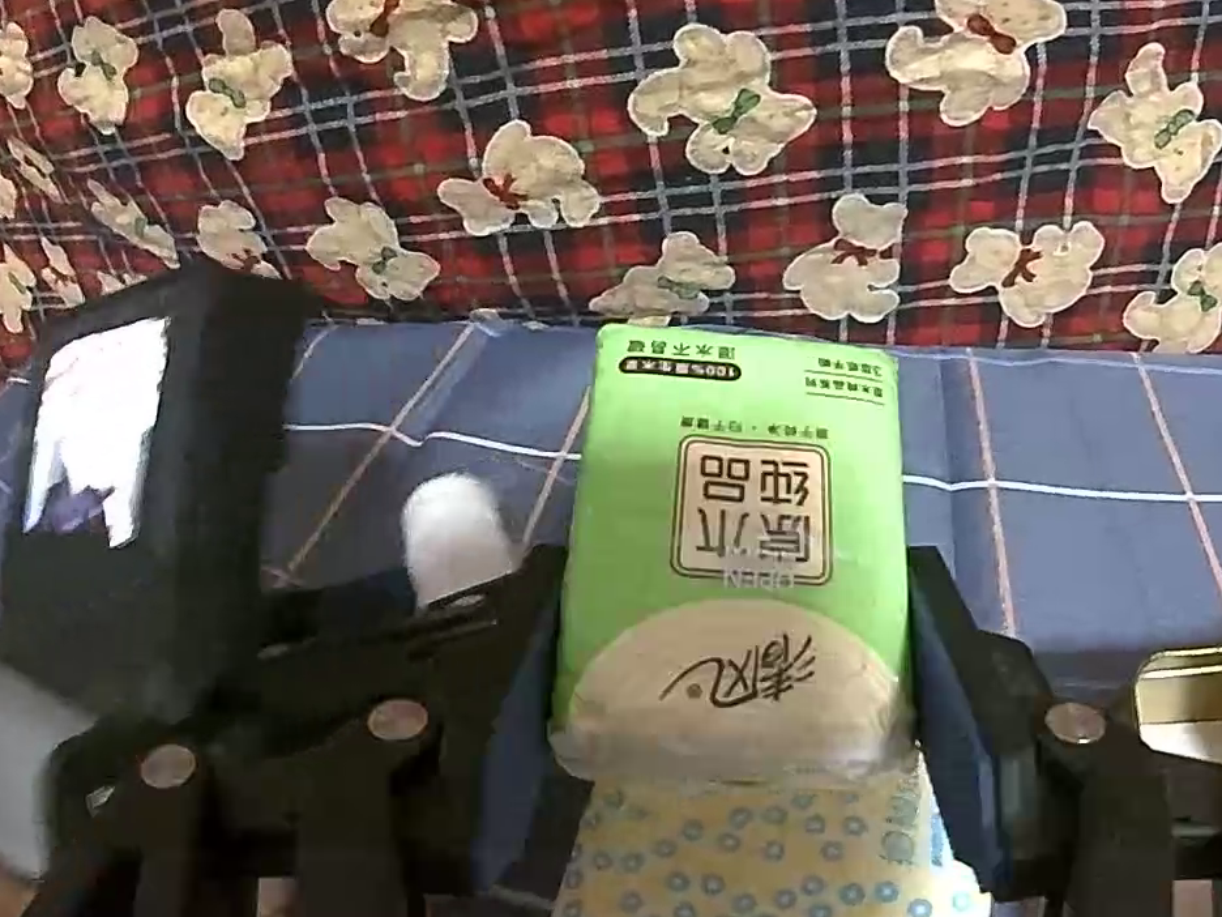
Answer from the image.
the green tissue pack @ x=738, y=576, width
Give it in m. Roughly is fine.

0.05 meters, roughly.

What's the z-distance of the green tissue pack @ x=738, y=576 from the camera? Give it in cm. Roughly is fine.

I'd say 10 centimeters.

